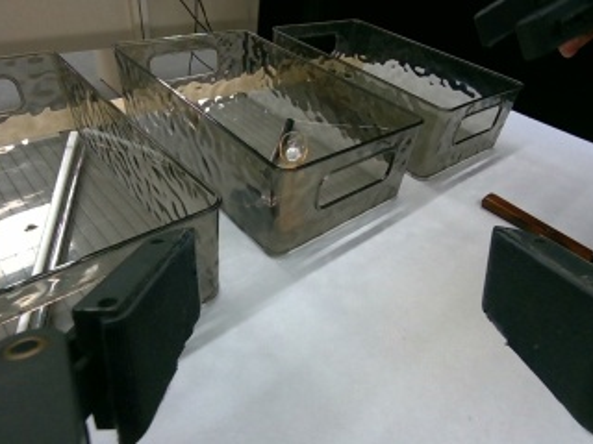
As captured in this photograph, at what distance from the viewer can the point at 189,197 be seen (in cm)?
24.6

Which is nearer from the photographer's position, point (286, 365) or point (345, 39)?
point (286, 365)

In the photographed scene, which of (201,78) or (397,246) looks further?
(201,78)

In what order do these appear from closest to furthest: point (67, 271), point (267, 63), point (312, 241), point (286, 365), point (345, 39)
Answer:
point (67, 271)
point (286, 365)
point (312, 241)
point (267, 63)
point (345, 39)

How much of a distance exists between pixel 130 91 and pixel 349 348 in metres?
0.313

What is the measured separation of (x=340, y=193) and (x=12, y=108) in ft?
0.977

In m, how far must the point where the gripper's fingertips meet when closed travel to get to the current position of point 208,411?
0.142

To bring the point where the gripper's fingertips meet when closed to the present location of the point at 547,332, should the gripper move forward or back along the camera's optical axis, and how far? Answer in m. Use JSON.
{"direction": "back", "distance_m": 0.036}

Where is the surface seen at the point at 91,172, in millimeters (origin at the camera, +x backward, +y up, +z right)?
(-348, 42, -174)

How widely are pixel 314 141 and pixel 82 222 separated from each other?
0.777 ft

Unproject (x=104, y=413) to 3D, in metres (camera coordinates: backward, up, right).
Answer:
(-0.067, -0.032, -0.031)

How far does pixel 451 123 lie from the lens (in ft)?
1.189

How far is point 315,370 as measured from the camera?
0.230 m

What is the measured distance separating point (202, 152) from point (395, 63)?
0.349 m

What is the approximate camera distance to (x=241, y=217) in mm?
307

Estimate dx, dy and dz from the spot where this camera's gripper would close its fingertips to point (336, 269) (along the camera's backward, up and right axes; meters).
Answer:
(-0.179, -0.027, 0.015)

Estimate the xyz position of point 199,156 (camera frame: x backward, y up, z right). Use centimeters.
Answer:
(-32.4, 5.3, -7.7)

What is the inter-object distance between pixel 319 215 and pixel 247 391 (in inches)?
5.24

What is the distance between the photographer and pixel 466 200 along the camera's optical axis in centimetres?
37.9

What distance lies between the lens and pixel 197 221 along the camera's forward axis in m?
0.208

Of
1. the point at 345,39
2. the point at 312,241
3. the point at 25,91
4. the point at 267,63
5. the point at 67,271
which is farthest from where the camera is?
the point at 345,39

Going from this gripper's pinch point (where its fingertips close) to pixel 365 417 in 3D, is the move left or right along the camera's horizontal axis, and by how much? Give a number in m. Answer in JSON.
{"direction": "right", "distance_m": 0.023}

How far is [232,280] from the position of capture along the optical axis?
27.5 centimetres

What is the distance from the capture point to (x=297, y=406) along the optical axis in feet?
0.700

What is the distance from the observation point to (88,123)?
13.85 inches

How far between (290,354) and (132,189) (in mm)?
187

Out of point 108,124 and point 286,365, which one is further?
point 108,124
